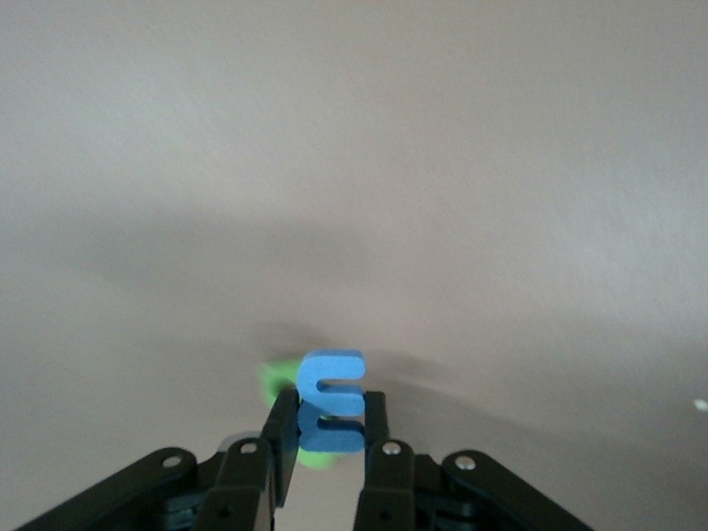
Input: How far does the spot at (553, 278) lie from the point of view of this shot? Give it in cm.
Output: 18.3 cm.
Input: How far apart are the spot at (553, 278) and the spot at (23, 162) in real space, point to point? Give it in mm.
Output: 262 mm.
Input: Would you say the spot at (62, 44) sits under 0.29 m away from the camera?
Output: Yes.
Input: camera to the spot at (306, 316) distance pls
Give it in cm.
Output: 20.0 cm.
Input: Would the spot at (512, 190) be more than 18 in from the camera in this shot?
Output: No.
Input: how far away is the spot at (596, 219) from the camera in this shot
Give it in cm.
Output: 17.9 cm.
